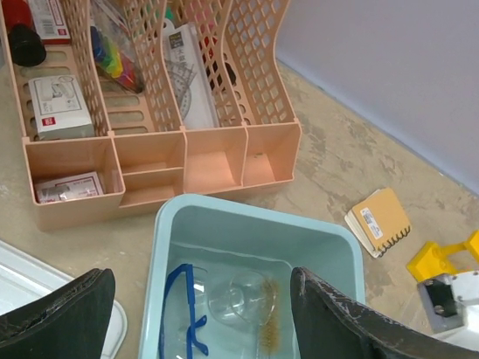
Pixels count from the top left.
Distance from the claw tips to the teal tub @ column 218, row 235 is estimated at 25.8 centimetres.
